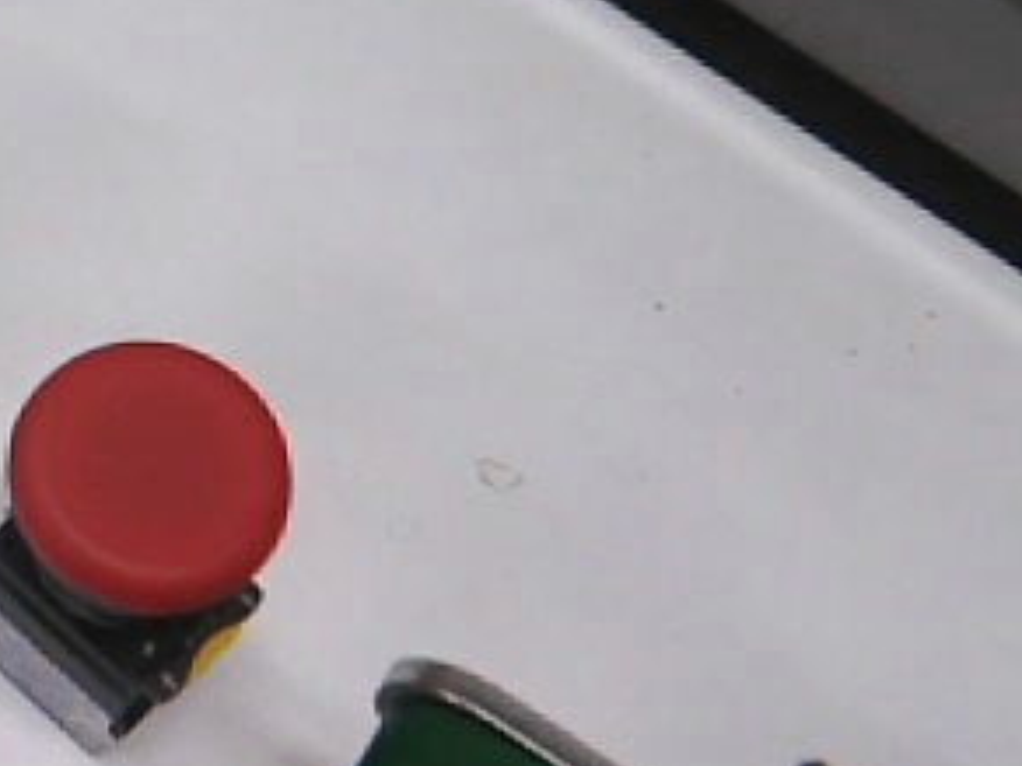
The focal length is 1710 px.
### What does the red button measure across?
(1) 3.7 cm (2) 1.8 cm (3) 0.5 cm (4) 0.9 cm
1

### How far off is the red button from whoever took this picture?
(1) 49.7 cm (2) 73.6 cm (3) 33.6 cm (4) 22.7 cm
4

